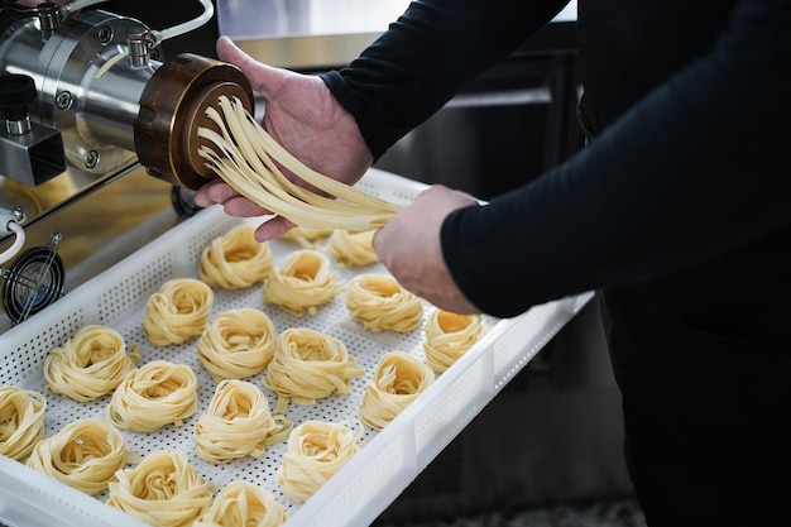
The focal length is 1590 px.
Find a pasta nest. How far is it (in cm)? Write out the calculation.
Position in the image: (82, 455)
Endpoints: (28, 460), (133, 453)
Apparent size = √((133 - 28)² + (460 - 453)²) = 105 px
Actual size ≈ 8.0 cm
Distance from the camera = focal length × actual size / apparent size = 1590 × 8.0 / 105 = 121.1 cm
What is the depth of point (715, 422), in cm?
116.0
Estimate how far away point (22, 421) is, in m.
1.231
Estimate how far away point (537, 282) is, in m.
0.994
